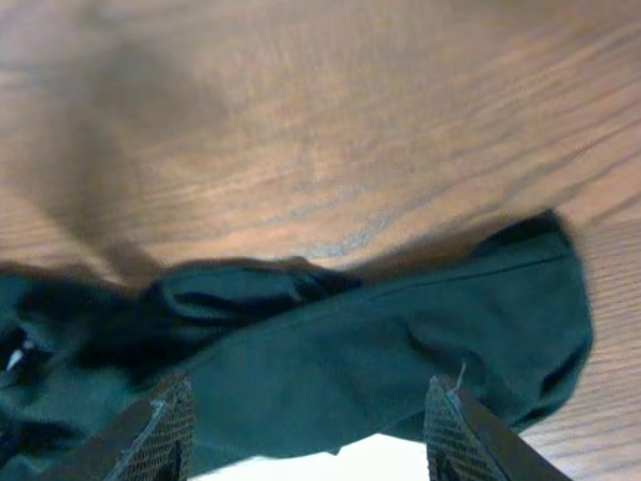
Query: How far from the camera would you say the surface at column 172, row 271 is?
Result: 37.7cm
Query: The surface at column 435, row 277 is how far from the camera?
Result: 31.5cm
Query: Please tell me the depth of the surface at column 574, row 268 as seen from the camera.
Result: 30.4cm
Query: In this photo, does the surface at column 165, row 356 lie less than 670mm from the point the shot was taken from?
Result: yes
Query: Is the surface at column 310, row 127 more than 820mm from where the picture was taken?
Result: no
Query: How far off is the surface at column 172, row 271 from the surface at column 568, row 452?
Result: 31.0cm
